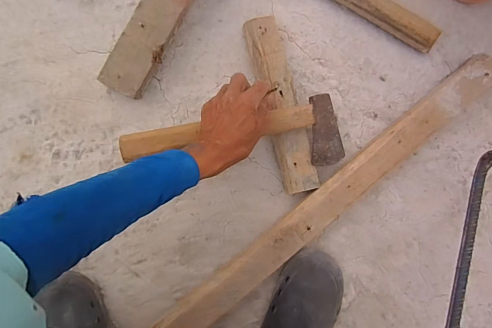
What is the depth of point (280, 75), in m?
0.530
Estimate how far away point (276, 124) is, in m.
0.490
